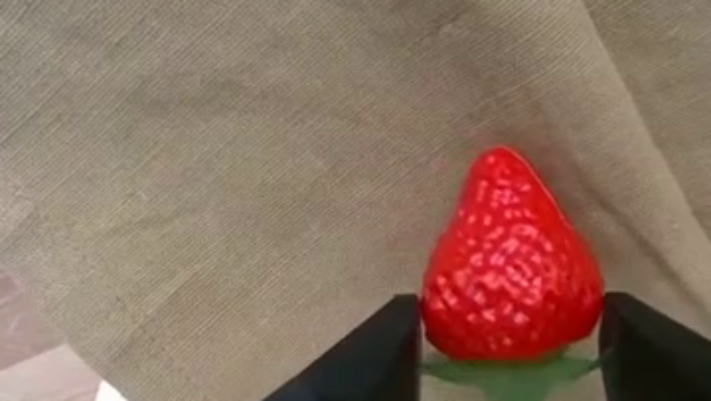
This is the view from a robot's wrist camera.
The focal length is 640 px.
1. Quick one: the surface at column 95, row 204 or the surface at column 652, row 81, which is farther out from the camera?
surface at column 95, row 204
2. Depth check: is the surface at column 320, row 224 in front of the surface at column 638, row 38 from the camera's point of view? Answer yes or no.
no
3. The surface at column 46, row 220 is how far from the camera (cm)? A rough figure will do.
13
